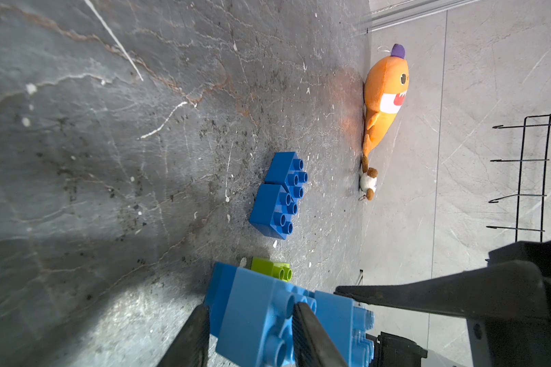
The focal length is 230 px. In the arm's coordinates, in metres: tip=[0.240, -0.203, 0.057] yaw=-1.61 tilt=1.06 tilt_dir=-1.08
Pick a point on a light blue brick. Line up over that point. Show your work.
Light blue brick: pixel (253, 330)
Going straight down, the gripper lands at: (250, 319)
Error right in the picture ≈ -0.005 m
Error up in the picture ≈ 0.000 m
Picture right, in the arm's axes = (cos(yaw), sin(yaw)) = (cos(-1.61), sin(-1.61)) = (-0.039, -0.999)
Picture up, in the arm's axes = (-sin(yaw), cos(yaw)) = (0.999, -0.039)
Move = error right × picture right + error up × picture up = -0.005 × (-0.039, -0.999) + 0.000 × (0.999, -0.039) = (0.000, 0.005) m
New position = tip + move = (0.240, -0.203) + (0.000, 0.005) = (0.240, -0.198) m
Length of the move = √(0.000² + 0.005²) = 0.005 m
Lined up before the move (within 0.02 m)? 0.005 < 0.02, so yes
